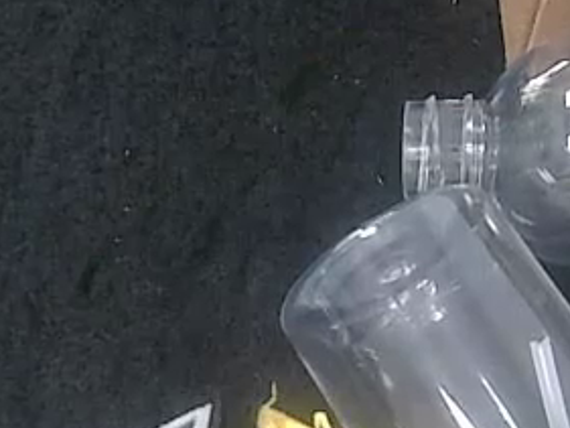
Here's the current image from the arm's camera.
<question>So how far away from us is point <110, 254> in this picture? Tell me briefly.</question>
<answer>The depth of point <110, 254> is 19.2 cm.</answer>
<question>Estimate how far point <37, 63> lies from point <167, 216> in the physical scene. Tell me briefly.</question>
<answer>Measured point to point, point <167, 216> and point <37, 63> are 5.0 cm apart.</answer>
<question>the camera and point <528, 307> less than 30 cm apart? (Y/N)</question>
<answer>Y</answer>
